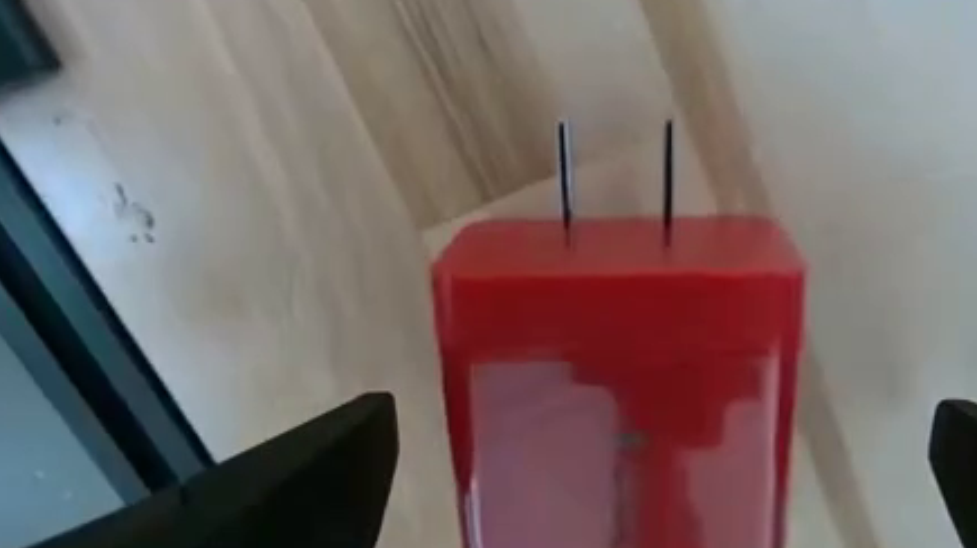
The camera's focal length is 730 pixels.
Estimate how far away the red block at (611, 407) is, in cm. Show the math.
Physical size ≈ 4.1 cm
Opposite edges: (445, 402), (790, 414)
Size in pixels = √((790 − 445)² + (414 − 402)²) = 345 px
Distance = focal length × physical size ÷ size in pixels = 730 × 4.1 ÷ 345 = 8.7 cm
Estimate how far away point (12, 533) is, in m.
0.13
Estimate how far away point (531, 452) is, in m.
0.09
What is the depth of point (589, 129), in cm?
10.1
